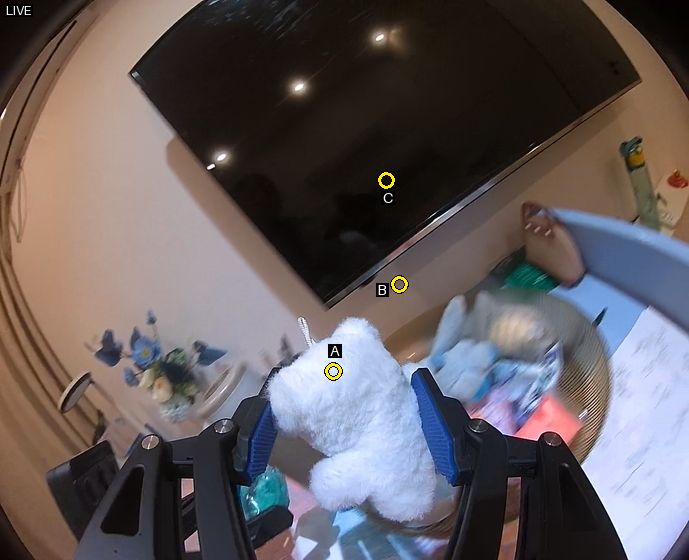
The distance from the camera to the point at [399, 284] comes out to 442 mm.
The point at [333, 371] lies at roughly 103 mm from the camera.
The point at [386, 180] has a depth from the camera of 280 mm.
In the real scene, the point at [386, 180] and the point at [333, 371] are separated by 251 mm, point to point.
